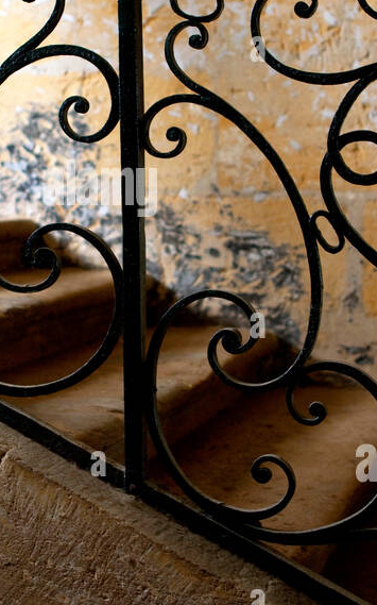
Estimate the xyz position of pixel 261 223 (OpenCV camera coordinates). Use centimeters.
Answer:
(22, -24, 287)

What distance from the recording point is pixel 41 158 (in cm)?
304

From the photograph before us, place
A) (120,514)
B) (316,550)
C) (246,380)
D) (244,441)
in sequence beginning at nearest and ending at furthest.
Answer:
(120,514) < (316,550) < (244,441) < (246,380)

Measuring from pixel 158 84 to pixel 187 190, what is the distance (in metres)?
0.36

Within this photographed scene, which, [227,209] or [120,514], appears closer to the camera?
[120,514]

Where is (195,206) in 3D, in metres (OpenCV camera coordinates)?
(0.02, -0.30, 2.92)

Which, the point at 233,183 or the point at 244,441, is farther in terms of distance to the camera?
the point at 233,183

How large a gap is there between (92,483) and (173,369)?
81 cm

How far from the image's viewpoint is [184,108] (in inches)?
114

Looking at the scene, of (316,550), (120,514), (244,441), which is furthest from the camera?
(244,441)

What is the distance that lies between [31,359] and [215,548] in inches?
37.1

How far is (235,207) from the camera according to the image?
2888 mm

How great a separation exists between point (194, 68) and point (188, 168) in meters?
0.31

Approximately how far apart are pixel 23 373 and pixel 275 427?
0.64m

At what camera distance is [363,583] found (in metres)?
1.93

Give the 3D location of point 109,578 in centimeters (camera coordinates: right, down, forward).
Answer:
(-12, 42, 143)

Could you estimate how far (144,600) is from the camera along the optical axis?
1.42 meters

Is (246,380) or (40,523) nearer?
(40,523)

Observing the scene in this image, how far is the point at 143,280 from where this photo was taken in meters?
1.43

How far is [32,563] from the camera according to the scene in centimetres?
146

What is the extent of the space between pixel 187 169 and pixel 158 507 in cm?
163

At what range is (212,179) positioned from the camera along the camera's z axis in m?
2.90

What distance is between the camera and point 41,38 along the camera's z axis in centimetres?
139
